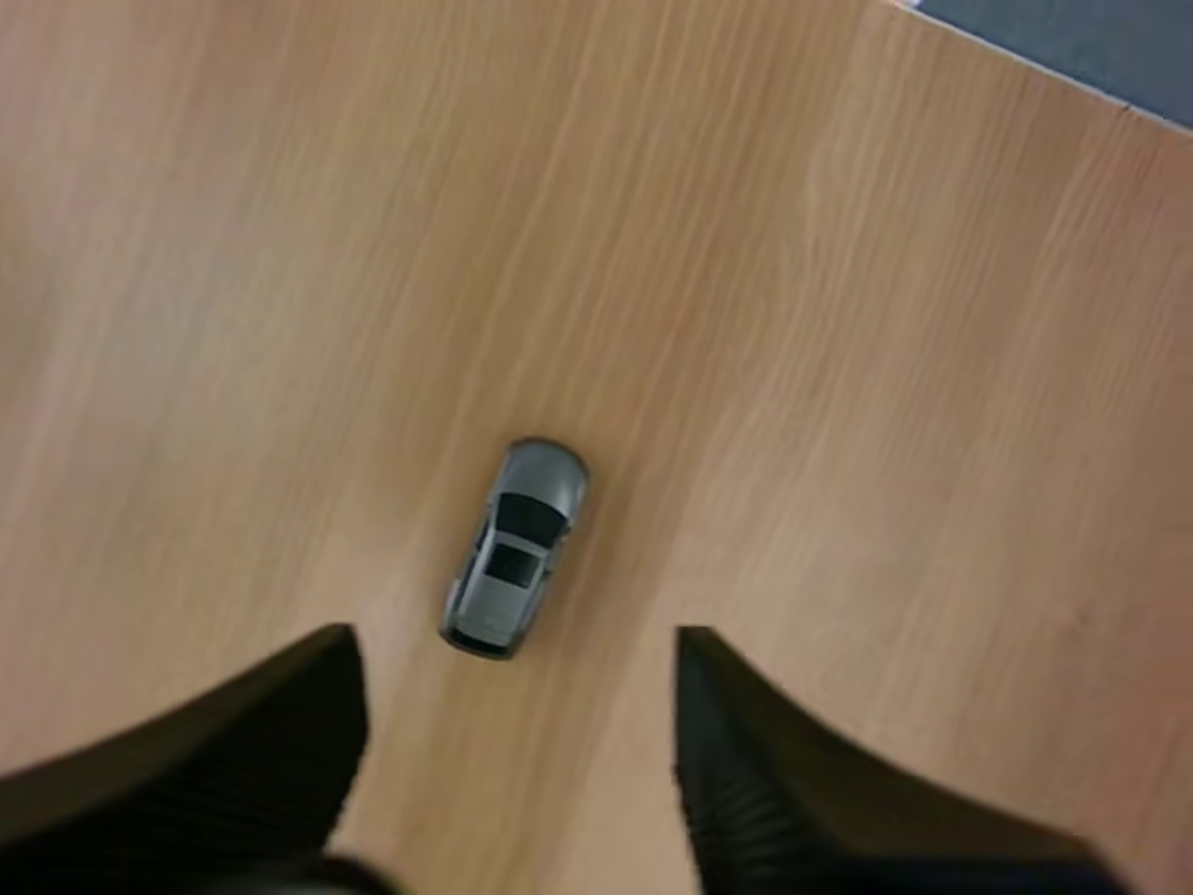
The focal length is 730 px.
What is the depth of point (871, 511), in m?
0.243
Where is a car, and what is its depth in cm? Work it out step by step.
Position in the image: (535, 495)
Opposite edges: (471, 651), (559, 443)
Size in the image = sqrt((559 - 471)^2 + (651 - 443)^2) = 226 px
Real size: about 6.7 cm
Distance = focal length * real size / size in the image = 730 * 6.7 / 226 = 21.6 cm
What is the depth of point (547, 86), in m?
0.225
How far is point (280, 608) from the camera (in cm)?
22.8
